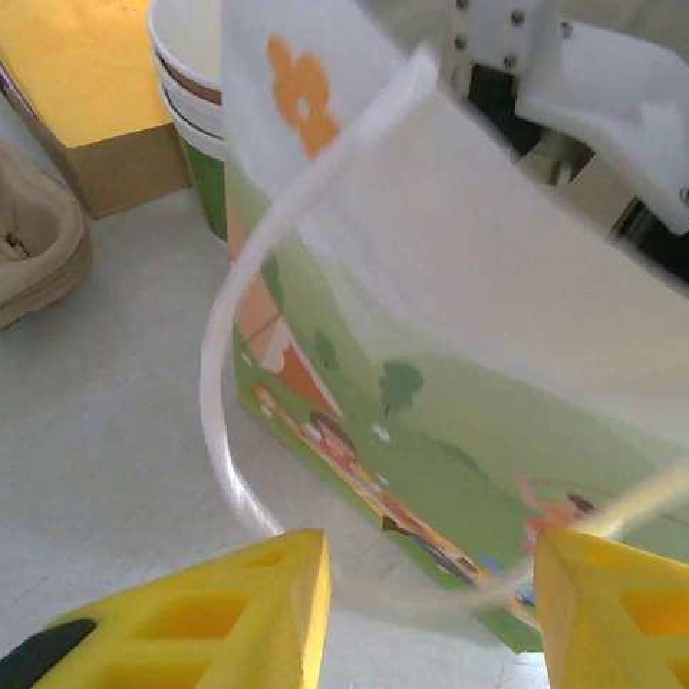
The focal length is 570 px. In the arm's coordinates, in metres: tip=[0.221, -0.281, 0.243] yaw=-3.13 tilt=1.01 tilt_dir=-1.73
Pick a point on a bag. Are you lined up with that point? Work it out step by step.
Bag: at (450, 343)
Spot straight below the gripper: (314, 640)
Gap right in the image: about 0.012 m
Gap up in the image: about 0.057 m
Image right, in the arm's axes = (cos(yaw), sin(yaw)) = (cos(-3.13), sin(-3.13)) = (-1.000, -0.012)
Image up, in the arm's axes = (-sin(yaw), cos(yaw)) = (0.012, -1.000)
Move = gap right * image right + gap up * image up = 0.012 * (-1.000, -0.012) + 0.057 * (0.012, -1.000) = (-0.011, -0.057) m
New position = tip + move = (0.221, -0.281) + (-0.011, -0.057) = (0.210, -0.338) m
Length of the move = sqrt((-0.011)^2 + (-0.057)^2) = 0.058 m
Lined up (within 0.02 m)? 0.058 >= 0.02, so no
